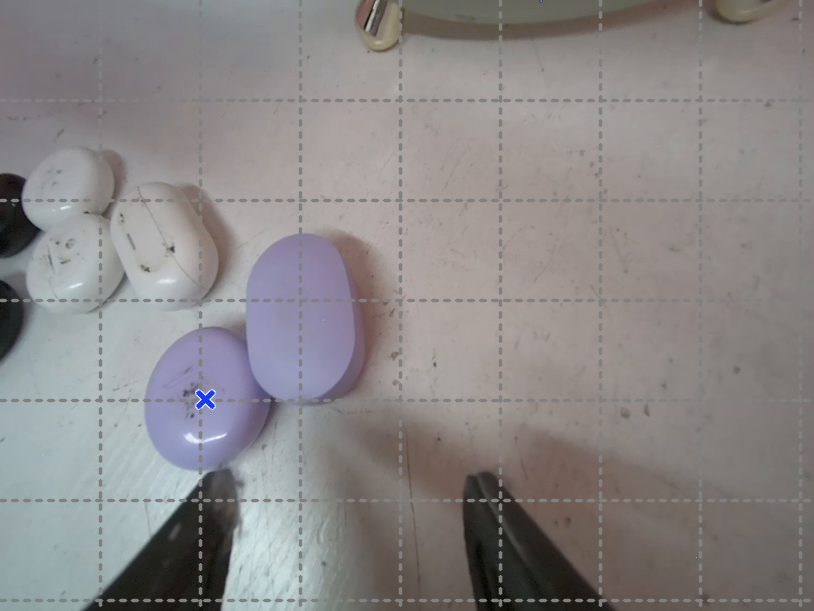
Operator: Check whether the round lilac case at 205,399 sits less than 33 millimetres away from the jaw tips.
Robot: no
